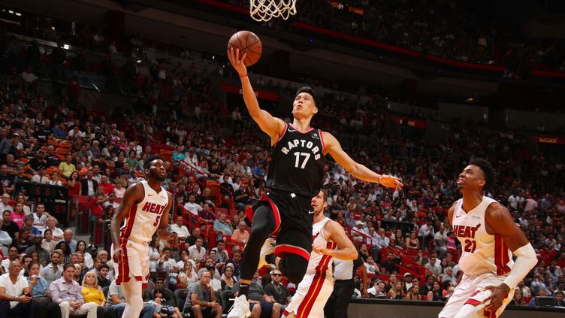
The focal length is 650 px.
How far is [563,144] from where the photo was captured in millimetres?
37639

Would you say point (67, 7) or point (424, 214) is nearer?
point (424, 214)

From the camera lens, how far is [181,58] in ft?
92.3

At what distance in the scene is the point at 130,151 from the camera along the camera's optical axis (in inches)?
673

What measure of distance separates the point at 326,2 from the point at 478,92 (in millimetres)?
12185

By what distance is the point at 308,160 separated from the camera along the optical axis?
601cm

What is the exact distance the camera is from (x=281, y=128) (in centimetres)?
607

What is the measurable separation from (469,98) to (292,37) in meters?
15.2

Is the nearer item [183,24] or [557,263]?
[557,263]

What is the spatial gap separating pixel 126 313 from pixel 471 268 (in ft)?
12.9

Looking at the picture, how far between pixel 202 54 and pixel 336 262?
2149cm

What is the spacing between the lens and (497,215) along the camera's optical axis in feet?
19.2

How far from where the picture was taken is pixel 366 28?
33944 millimetres

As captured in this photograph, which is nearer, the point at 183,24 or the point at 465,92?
the point at 183,24

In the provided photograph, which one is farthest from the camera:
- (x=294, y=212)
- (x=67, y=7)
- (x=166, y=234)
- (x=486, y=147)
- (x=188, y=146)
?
(x=486, y=147)

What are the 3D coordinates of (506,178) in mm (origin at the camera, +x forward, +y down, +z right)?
(31533, 953, 10907)

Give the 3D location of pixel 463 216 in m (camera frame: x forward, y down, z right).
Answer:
(6.17, 0.55, 1.73)

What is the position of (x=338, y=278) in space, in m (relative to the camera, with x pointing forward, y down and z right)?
(10.89, 2.01, 0.94)

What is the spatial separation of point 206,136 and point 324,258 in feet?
49.0

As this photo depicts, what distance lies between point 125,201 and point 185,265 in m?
5.06

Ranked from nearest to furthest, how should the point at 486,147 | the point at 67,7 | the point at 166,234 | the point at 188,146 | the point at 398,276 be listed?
the point at 166,234 → the point at 398,276 → the point at 188,146 → the point at 67,7 → the point at 486,147

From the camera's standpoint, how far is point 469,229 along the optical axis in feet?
19.9

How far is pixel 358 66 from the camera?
115 feet
